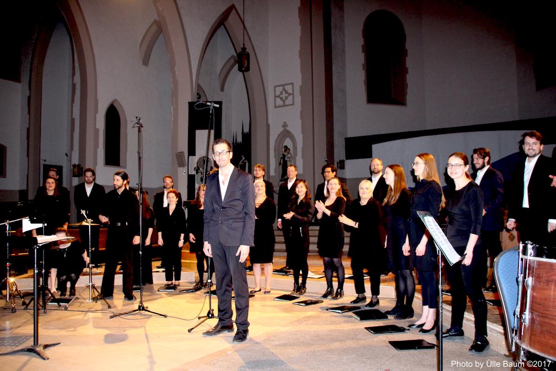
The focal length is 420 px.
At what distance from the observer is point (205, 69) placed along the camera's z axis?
16297 millimetres

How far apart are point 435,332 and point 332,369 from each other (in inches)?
52.2

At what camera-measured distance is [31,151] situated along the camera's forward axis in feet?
40.9

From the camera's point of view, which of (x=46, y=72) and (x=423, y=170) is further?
(x=46, y=72)

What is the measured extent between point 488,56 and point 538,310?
1310 centimetres

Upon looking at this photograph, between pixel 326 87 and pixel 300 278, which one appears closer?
pixel 300 278

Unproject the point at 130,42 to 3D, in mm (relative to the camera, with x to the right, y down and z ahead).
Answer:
(-4456, -4302, 12609)

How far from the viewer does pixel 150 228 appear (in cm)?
586

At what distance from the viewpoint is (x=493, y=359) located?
9.53 ft

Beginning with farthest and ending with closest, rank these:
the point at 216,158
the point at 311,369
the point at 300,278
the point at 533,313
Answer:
the point at 300,278, the point at 216,158, the point at 311,369, the point at 533,313

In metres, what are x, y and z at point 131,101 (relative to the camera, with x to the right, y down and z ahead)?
(-4.51, -2.58, 12.84)

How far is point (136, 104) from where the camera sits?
1314 centimetres

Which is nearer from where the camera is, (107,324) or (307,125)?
(107,324)

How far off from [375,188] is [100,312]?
3911 mm

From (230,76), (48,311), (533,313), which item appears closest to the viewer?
(533,313)

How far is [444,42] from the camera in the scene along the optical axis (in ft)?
45.5

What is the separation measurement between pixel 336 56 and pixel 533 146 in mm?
10806

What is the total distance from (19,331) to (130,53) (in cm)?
1062

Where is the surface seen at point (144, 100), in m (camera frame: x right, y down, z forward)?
(-4.36, -2.78, 13.63)

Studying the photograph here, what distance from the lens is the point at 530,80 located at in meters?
12.3

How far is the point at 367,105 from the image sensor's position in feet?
46.1

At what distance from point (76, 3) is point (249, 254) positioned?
8.39 metres

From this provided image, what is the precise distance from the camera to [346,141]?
1338 cm
